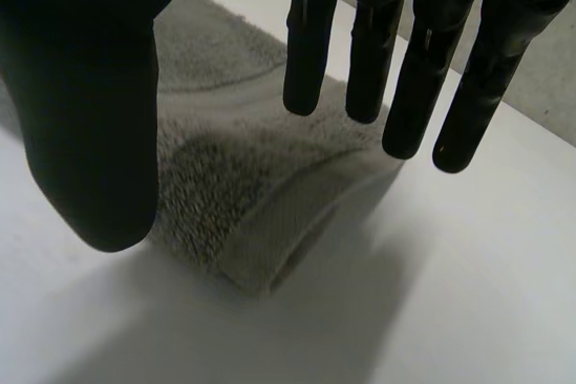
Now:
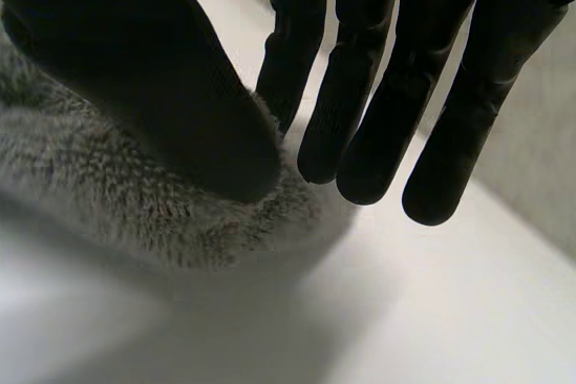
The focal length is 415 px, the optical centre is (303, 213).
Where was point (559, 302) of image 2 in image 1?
[535, 166]
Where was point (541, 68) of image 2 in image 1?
out of view
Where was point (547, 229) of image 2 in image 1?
[523, 102]
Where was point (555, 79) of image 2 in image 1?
out of view
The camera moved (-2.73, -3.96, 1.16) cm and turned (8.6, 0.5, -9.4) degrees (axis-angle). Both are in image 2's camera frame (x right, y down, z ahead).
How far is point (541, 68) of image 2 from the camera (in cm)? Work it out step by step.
Same point in image 1: out of view, so can't triangulate
Depth: about 55.7 cm
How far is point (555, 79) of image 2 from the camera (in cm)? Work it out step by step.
Same point in image 1: out of view, so can't triangulate
Depth: about 55.1 cm
